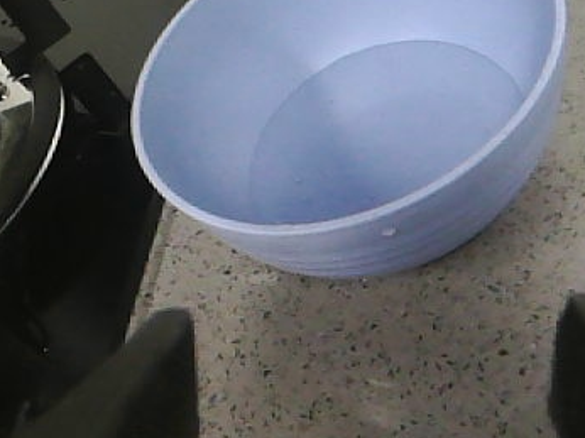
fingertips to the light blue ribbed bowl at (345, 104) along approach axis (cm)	22
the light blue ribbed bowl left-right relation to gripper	left
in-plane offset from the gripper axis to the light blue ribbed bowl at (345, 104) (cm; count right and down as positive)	-1, 4
